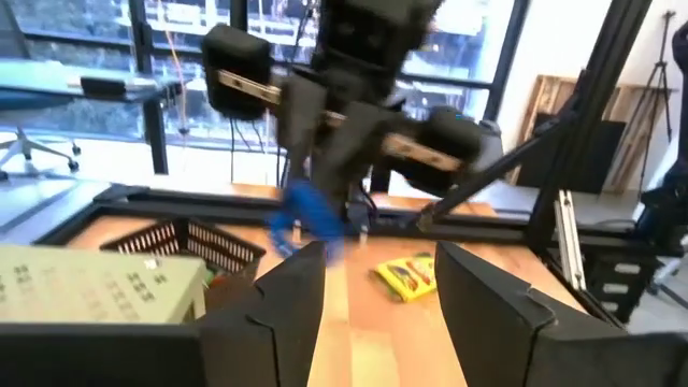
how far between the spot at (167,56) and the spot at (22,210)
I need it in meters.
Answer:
1.53 m
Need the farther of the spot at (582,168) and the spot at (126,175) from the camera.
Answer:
the spot at (126,175)
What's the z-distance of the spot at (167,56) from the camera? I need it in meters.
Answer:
2.82 m
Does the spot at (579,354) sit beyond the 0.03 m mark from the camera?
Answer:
yes
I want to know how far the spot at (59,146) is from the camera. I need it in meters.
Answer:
2.73 m
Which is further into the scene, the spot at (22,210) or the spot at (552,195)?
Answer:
the spot at (22,210)
